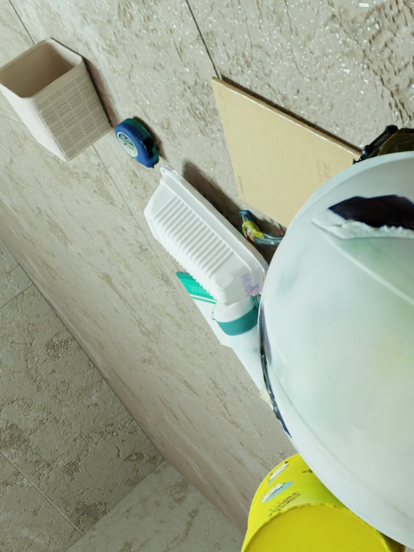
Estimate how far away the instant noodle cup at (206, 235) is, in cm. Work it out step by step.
Edges: (154, 190), (258, 294)
Physical size ≈ 17.5 cm
Size in the image = √((258 − 154)² + (294 − 190)²) = 147 px
Focal length ≈ 700 px
Depth = focal length × physical size / size in the image = 700 × 17.5 / 147 = 83.3 cm
